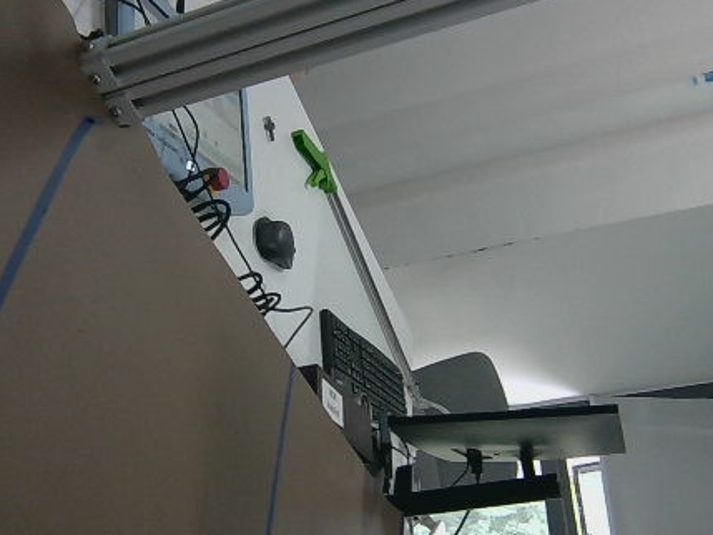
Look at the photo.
What's the depth to the spot at pixel column 369, row 39 (metres)? Use a full sentence.
The distance from the camera to the spot at pixel column 369, row 39 comes out to 0.58 metres.
I'm wondering how far the spot at pixel column 369, row 39 is from the spot at pixel column 424, row 135. I need it in metres. Use a full sentence.
The actual distance between the spot at pixel column 424, row 135 and the spot at pixel column 369, row 39 is close to 2.29 metres.
How far apart are the spot at pixel column 710, row 133 and the spot at pixel column 639, row 293 in real space, point to point (metres)? Use a full sentence.
In the real scene, the spot at pixel column 710, row 133 and the spot at pixel column 639, row 293 are separated by 0.54 metres, point to point.
